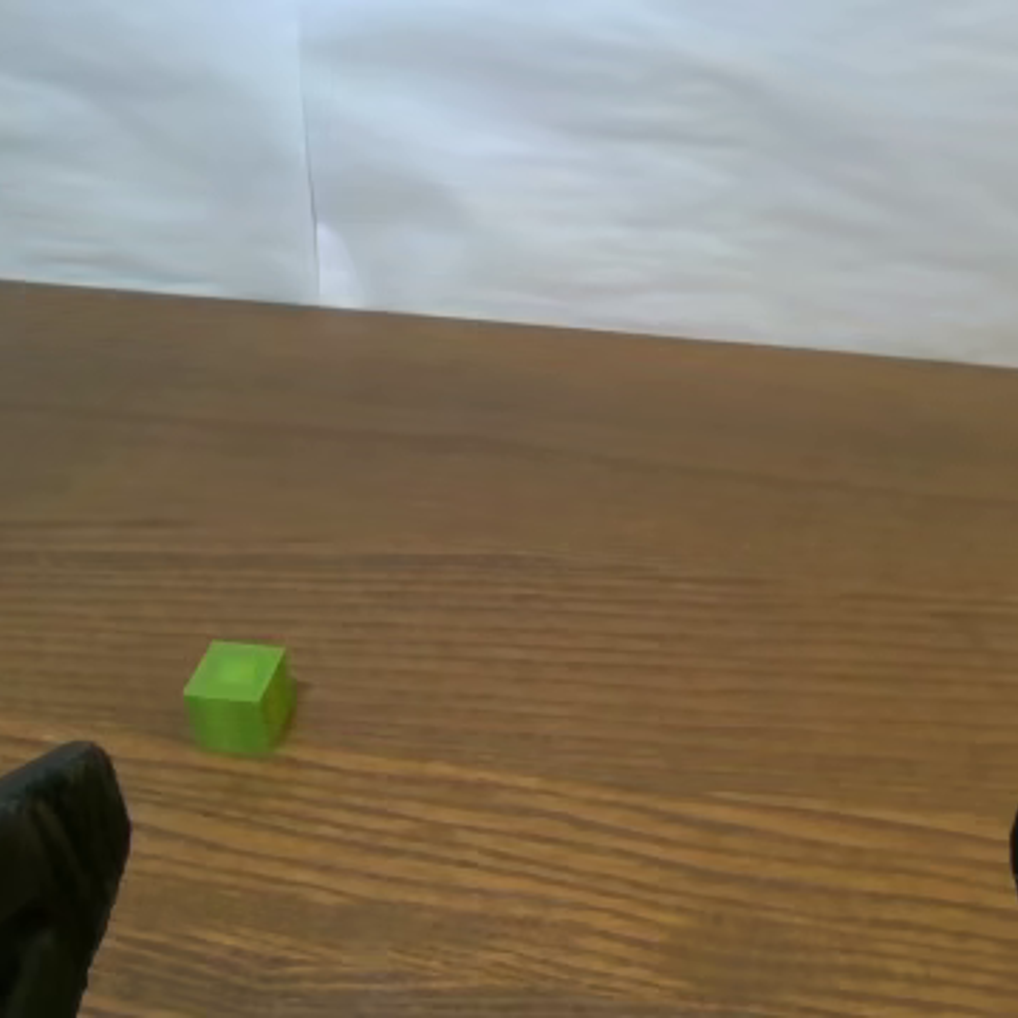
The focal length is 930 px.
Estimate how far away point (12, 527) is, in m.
0.416
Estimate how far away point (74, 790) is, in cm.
9.0
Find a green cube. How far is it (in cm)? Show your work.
Location: (236, 697)
Opposite edges: (236, 753), (244, 643)
Span in the image = √((244 − 236)² + (753 − 643)²) = 110 px
Real span ≈ 3.7 cm
Distance from the camera = focal length × real span ÷ span in the image = 930 × 3.7 ÷ 110 = 31.3 cm
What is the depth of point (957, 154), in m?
0.549
